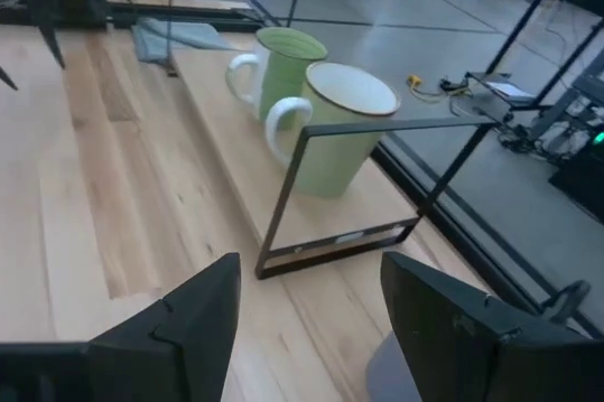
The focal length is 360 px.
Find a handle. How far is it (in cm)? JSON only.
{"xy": [291, 104], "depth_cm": 33.0}
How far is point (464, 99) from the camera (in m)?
3.055
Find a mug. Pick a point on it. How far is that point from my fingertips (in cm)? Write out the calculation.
Where the fingertips would meet: pixel (311, 264), depth ≈ 10.9 cm
Mug: pixel (294, 55), depth ≈ 43.7 cm
Ahead = object depth − fingertip depth = 43.7 − 10.9 = 32.8 cm
Right of the fingertips ≈ 1.1 cm
Down from the fingertips ≈ -19.6 cm
Straight-line distance = √(ahead² + right² + down²) = √(32.8² + 1.1² + (-19.6)²) = 38.2 cm
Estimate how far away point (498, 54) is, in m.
3.260
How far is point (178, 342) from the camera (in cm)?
5.9
